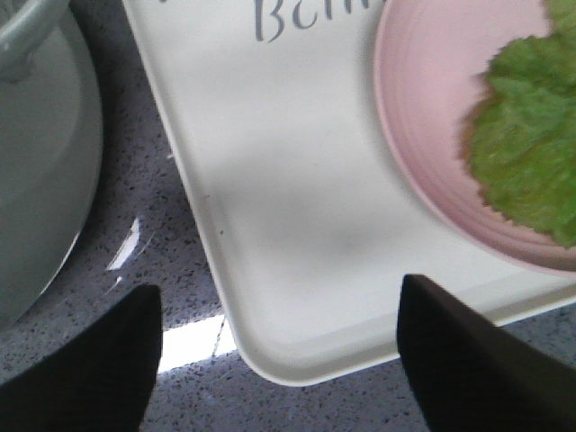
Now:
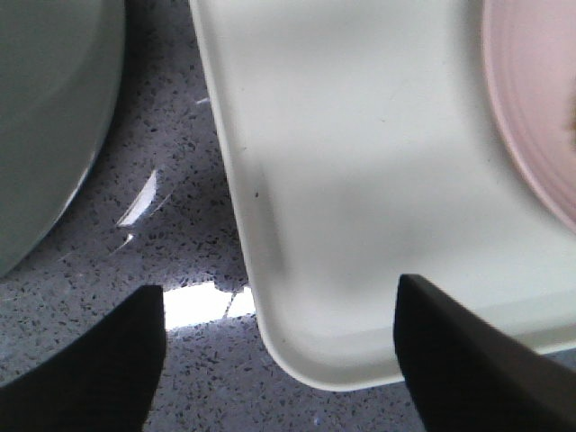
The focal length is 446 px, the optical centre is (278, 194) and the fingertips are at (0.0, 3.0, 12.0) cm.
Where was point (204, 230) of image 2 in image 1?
[181, 265]
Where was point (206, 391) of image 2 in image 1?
[196, 400]
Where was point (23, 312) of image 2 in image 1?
[35, 350]
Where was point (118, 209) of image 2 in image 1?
[108, 255]
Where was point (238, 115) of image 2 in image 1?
[199, 169]
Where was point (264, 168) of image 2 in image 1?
[226, 210]
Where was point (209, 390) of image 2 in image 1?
[198, 399]
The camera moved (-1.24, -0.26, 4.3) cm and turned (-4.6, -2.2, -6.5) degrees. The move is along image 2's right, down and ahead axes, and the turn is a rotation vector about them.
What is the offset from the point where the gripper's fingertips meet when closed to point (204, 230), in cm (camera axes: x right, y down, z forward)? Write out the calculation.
Same point in image 1: (181, 265)
Lens distortion: small, but the point shifts too little to triangulate reliably
Estimated depth ~ 18.7 cm
Right of the camera = (x - centre x) * depth / focal length = (204 - 278) * 18.7 / 446 = -3.1 cm
Down from the camera = (y - centre y) * depth / focal length = (230 - 194) * 18.7 / 446 = 1.5 cm
From the fingertips = (right, down, depth) - fingertips = (-3.1, 1.5, 18.7) - (0.0, 3.0, 12.0) = (-3.1, -1.5, 6.7) cm
Would closing now pinch that exact spot? no
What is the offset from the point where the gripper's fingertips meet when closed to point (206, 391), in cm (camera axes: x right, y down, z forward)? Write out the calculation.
Same point in image 1: (196, 400)
Lens distortion: small
With the camera's turn undone = (196, 400) rotated by (4.6, 2.2, 6.5) degrees = (196, 348)
Shift in y = 348 - 391 = -43 px
Pixels from centre = 348 - 194 = 154 px
Depth = (focal length * move down - pixels from centre * move ahead) / shift = (446 * (-0.26) - 154 * 4.3) / (-43) = (-115.96 - 662.2) / (-43) = -778.16 / (-43) = 18.1 cm
Right of the camera = (x - centre x) * depth / focal length = (206 - 278) * 18.1 / 446 = -2.9 cm
Down from the camera = (y - centre y) * depth / focal length = (391 - 194) * 18.1 / 446 = 8.0 cm
From the fingertips = (right, down, depth) - fingertips = (-2.9, 8.0, 18.1) - (0.0, 3.0, 12.0) = (-2.9, 5.0, 6.1) cm
Would closing now pinch that exact spot? no
